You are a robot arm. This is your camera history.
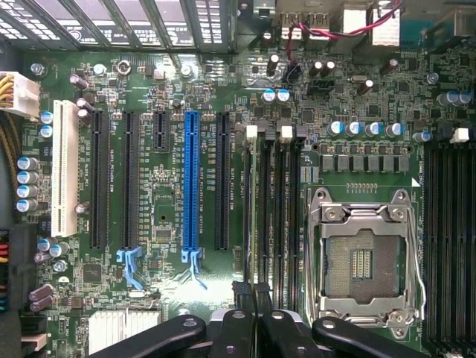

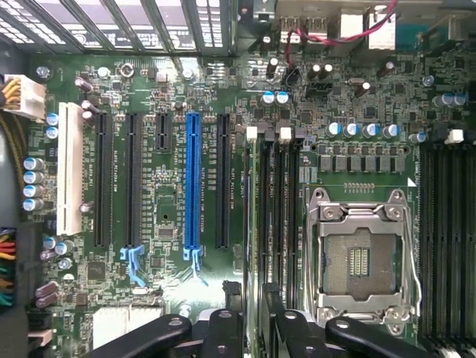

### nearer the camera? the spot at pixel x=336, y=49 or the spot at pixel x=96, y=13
The spot at pixel x=96, y=13

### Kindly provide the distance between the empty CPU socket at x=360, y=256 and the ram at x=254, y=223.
7.8 cm

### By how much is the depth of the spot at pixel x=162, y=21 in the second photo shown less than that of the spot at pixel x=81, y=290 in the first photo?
3.3 cm

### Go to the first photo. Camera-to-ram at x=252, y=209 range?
19.4 cm

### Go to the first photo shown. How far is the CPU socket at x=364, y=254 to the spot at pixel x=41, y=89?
24.6 cm

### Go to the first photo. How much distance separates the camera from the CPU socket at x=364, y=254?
19.8 cm

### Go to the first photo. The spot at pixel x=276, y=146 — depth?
19.5 cm

